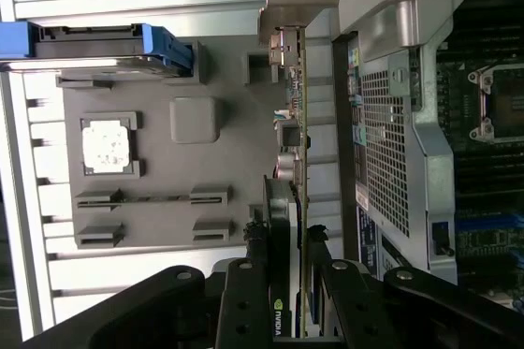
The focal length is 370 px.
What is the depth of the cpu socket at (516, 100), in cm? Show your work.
Actual span ≈ 7.5 cm
Edge pixels: (516, 64), (518, 140)
Apparent span = √((518 − 516)² + (140 − 64)²) = 76 px
Distance = focal length × actual span ÷ apparent span = 370 × 7.5 ÷ 76 = 36.5 cm
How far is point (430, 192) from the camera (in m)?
0.208
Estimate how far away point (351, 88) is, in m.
0.344
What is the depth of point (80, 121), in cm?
35.3
